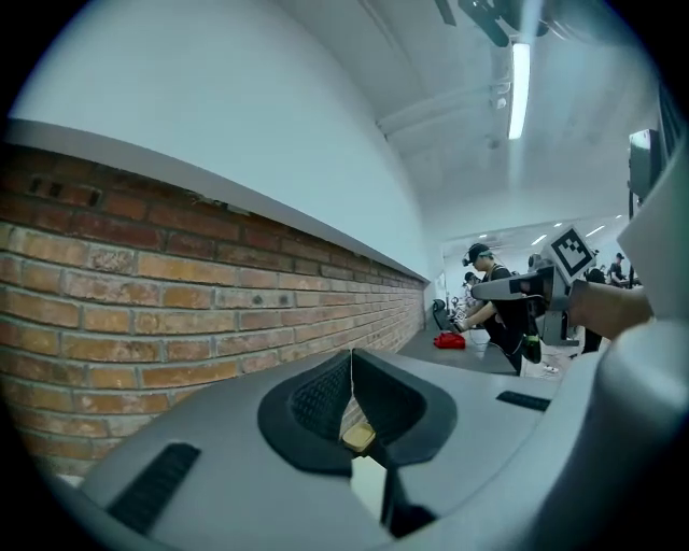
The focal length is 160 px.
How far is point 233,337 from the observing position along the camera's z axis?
347 mm

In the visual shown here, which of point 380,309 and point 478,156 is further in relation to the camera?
point 478,156

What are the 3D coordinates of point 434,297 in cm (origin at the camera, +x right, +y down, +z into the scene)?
(141.7, 41.5, 245.8)

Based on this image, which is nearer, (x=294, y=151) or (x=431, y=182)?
(x=294, y=151)

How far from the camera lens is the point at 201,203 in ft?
1.008

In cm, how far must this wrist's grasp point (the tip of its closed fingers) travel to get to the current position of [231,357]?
40.7

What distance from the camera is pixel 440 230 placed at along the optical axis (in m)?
2.509

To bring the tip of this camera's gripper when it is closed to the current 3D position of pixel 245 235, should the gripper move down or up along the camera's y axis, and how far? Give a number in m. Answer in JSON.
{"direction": "up", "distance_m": 0.158}

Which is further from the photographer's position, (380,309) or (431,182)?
(431,182)

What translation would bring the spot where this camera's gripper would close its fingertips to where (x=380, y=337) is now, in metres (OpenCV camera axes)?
(0.210, 0.379, 0.912)

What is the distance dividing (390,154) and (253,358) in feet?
6.143

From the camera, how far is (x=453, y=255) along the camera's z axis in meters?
3.289

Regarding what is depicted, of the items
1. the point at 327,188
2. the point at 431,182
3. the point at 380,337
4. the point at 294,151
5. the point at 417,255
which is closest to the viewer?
the point at 294,151

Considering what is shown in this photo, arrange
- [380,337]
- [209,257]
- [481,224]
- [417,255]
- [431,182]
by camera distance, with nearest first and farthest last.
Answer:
[209,257] < [380,337] < [417,255] < [481,224] < [431,182]

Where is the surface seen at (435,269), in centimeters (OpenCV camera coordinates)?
(145.6, -4.4, 250.7)

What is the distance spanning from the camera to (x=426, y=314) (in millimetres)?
2450

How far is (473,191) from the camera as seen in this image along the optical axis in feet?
7.165

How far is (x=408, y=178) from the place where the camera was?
2.078 metres

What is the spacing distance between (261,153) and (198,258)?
0.952 ft

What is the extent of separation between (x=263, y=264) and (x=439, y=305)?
8.015ft

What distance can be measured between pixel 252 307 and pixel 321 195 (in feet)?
1.278

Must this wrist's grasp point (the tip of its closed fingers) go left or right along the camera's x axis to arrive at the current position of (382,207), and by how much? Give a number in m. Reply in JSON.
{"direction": "right", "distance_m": 0.206}

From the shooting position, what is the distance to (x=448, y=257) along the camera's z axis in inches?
131.37

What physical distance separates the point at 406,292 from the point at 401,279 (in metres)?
0.213

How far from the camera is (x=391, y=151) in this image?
58.22 inches

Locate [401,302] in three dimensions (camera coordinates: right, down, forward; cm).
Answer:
(49.5, 28.5, 145.2)

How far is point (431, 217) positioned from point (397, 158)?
1.331 meters
